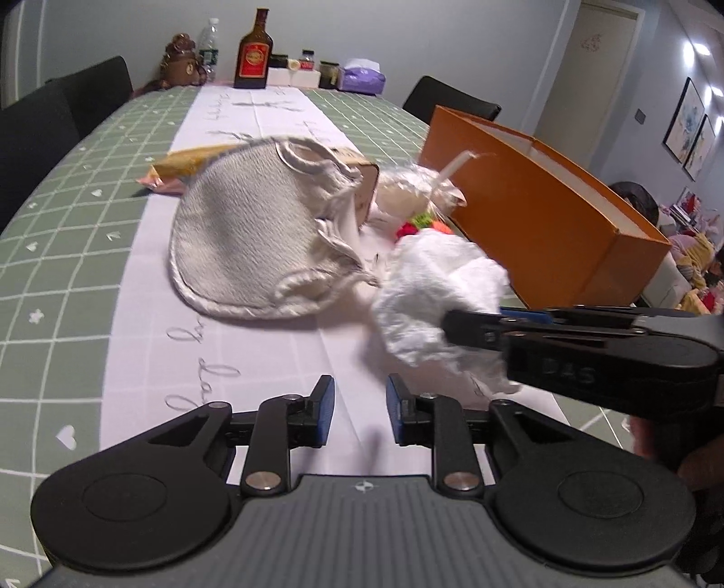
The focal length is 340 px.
From this vantage point, how far off is the surface at (476, 310)? [cm] Just the number. 17.9
The surface at (344, 300) to the surface at (129, 101), how far? [cm] Just the number. 86.6
Which is nearest the camera out of the surface at (344, 300) and the surface at (129, 101)? surface at (344, 300)
For the log: distance between the surface at (560, 92) and the surface at (212, 199)? [cm] Just the number. 296.3
